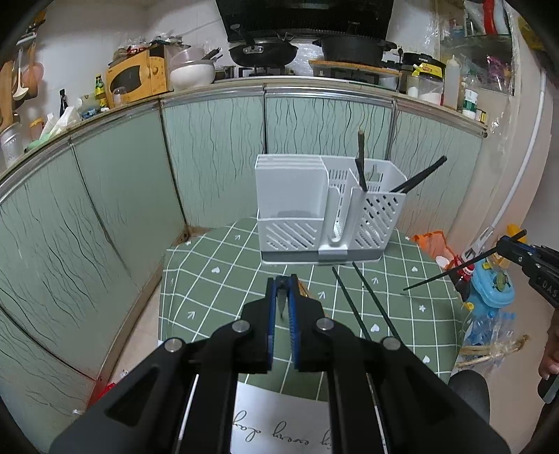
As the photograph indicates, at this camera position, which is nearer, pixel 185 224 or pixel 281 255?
pixel 281 255

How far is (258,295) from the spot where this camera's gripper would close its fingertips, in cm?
23.2

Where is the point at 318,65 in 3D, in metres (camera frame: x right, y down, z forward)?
(0.161, -0.706, 0.688)

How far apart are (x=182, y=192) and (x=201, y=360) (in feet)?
3.37

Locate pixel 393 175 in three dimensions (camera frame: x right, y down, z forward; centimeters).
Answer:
(20.2, -10.3, 33.5)

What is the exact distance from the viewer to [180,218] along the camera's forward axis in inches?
40.81

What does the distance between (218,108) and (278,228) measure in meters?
0.61

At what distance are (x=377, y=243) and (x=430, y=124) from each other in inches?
22.44

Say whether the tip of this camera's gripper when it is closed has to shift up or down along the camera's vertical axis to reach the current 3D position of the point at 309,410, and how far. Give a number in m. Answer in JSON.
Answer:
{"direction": "down", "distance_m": 0.194}

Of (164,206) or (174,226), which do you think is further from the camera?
(174,226)

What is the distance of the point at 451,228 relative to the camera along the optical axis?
78.8cm

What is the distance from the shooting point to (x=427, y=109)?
1.712 ft

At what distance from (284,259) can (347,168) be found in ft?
0.66

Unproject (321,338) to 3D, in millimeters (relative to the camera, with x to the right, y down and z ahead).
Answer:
(16, 40, 73)

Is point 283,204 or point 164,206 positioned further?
point 164,206

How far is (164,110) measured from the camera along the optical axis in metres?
0.70

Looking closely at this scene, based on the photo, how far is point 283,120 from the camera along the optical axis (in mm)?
683

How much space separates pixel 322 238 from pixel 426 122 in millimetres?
627

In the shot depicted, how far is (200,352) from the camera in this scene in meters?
0.07

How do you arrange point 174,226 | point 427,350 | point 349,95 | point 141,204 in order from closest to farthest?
1. point 427,350
2. point 349,95
3. point 141,204
4. point 174,226

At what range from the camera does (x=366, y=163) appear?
350 millimetres

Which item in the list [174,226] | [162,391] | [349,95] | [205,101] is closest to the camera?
[162,391]

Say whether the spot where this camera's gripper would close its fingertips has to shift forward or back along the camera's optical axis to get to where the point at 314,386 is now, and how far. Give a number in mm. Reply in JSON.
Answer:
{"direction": "forward", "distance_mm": 101}

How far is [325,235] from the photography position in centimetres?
36.1

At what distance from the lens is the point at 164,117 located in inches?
28.25

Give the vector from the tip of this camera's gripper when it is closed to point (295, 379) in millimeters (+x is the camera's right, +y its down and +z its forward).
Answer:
(22, 163, 110)

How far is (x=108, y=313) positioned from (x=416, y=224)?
1300 mm
